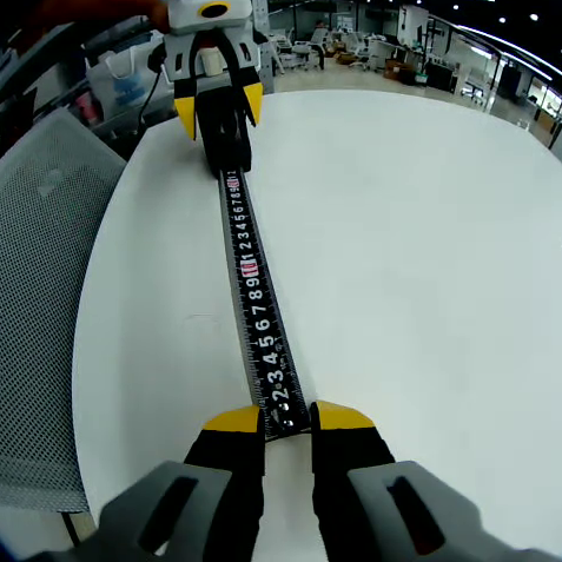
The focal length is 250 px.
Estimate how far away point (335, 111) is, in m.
0.314
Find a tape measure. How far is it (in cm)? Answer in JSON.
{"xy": [270, 368], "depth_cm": 12.8}
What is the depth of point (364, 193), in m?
0.208
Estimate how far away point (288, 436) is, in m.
0.109
